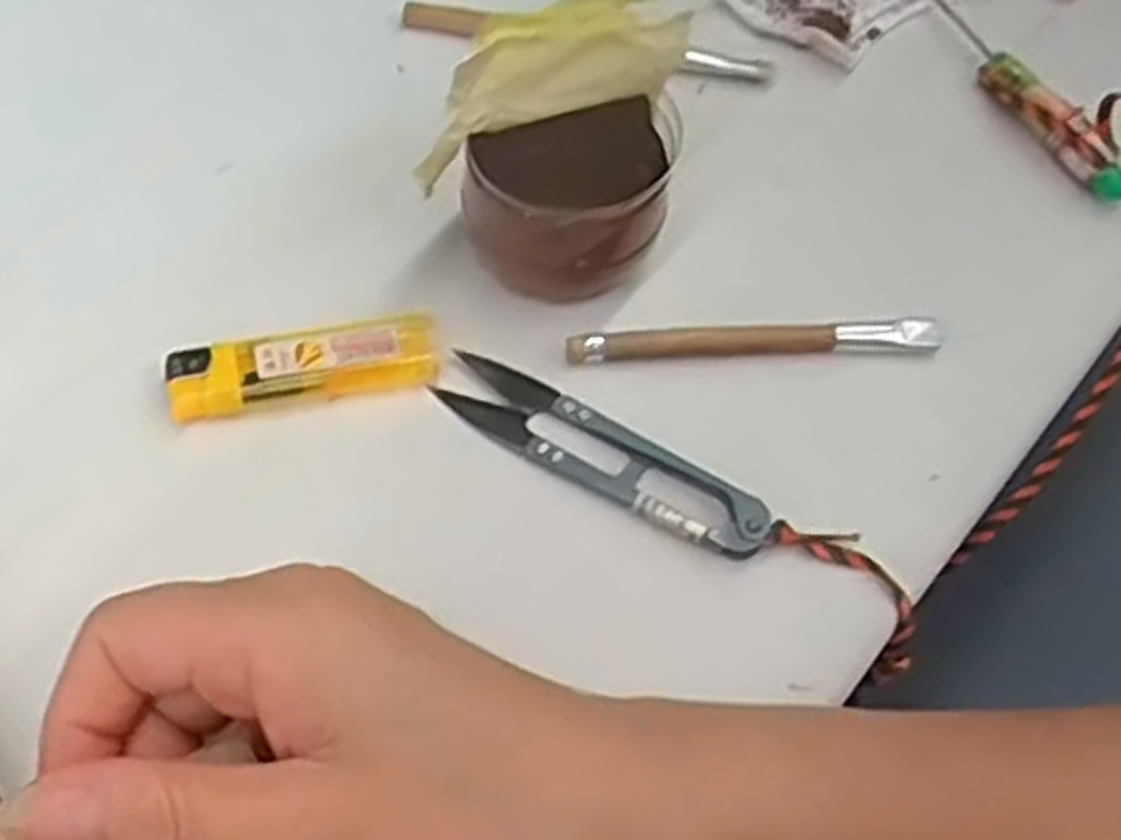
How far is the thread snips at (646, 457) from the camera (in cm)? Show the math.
Edge pixels: (454, 355), (772, 538)
Physical size across the line of sight ≈ 10.4 cm
Size in the image = √((772 − 454)² + (538 − 355)²) = 367 px
Focal length ≈ 1220 px
Depth = focal length × physical size ÷ size in the image = 1220 × 10.4 ÷ 367 = 34.6 cm
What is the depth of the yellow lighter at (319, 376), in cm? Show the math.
Edge pixels: (166, 389), (442, 345)
Physical size across the line of sight ≈ 8.2 cm
Size in the image = √((442 − 166)² + (389 − 345)²) = 279 px
Depth = focal length × physical size ÷ size in the image = 1220 × 8.2 ÷ 279 = 35.9 cm
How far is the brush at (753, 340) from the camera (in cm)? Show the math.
Edge pixels: (564, 347), (942, 335)
Physical size across the line of sight ≈ 11.2 cm
Size in the image = √((942 − 564)² + (347 − 335)²) = 378 px
Depth = focal length × physical size ÷ size in the image = 1220 × 11.2 ÷ 378 = 36.1 cm
